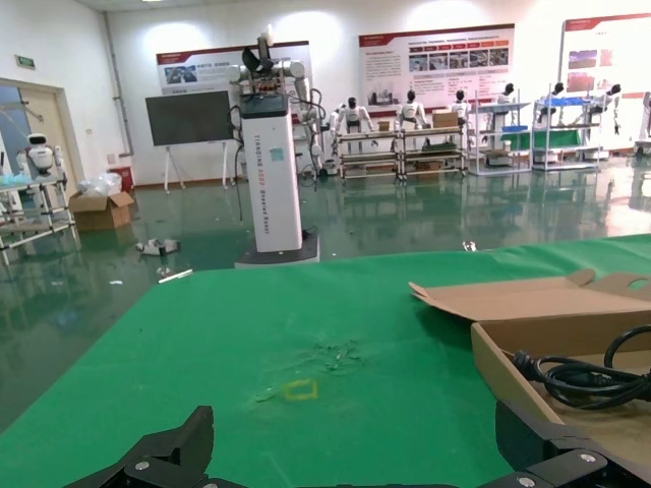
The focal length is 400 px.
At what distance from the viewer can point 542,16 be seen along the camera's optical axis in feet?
19.850

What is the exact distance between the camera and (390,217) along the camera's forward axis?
13.601ft

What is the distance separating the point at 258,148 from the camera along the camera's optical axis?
8.535 feet

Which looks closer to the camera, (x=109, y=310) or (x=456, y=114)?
(x=109, y=310)

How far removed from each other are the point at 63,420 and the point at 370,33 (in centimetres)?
679.8

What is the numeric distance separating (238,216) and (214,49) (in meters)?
3.153

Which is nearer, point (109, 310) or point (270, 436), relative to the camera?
point (270, 436)

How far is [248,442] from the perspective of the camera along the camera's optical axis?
0.404 metres

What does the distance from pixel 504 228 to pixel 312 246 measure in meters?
1.824

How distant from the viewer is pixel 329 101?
6499mm

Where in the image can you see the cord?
(595, 376)

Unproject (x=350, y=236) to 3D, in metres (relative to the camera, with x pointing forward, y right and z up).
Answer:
(3.626, 0.250, 0.051)

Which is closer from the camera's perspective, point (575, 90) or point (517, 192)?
point (517, 192)

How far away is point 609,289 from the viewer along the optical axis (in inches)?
24.55

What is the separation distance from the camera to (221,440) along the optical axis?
408mm

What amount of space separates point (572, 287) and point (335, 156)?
555.1 cm

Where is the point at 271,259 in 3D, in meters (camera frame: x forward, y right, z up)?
(2.688, -0.347, -0.119)

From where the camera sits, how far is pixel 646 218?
3561 millimetres
